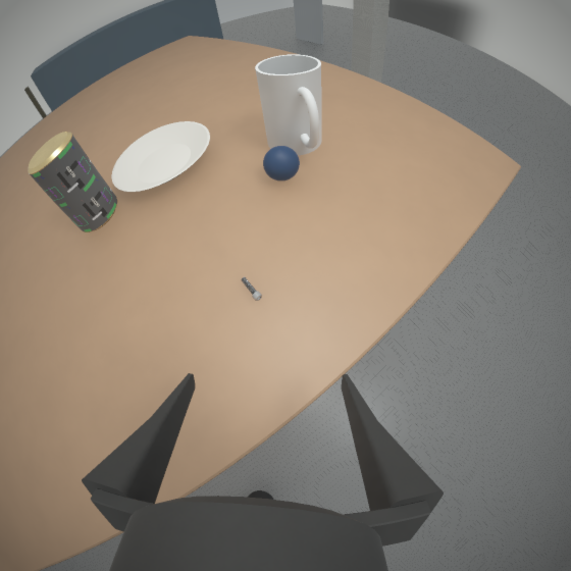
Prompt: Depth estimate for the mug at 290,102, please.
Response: 25.5 cm

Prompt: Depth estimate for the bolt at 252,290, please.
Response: 24.3 cm

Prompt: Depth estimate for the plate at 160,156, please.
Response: 34.9 cm

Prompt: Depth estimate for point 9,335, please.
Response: 25.1 cm

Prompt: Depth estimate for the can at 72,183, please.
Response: 23.6 cm

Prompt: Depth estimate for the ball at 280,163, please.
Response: 27.3 cm

